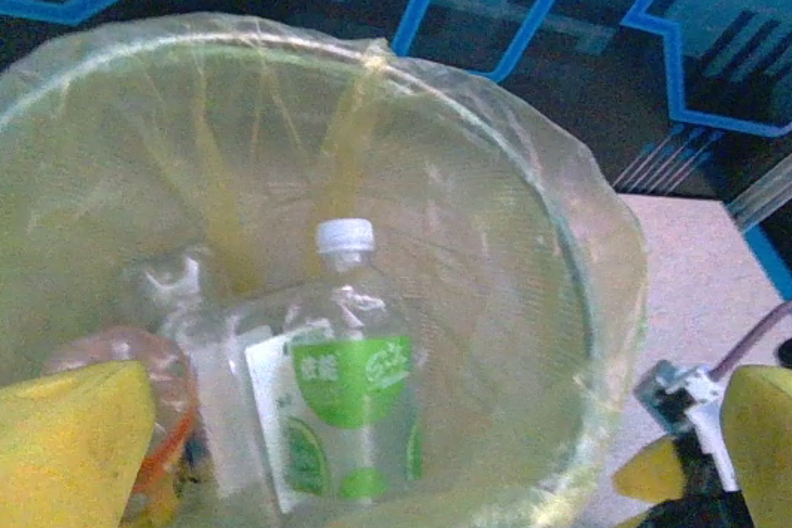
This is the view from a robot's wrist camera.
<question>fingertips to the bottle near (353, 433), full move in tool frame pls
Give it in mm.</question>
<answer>38 mm to the left, 159 mm down, 121 mm forward</answer>
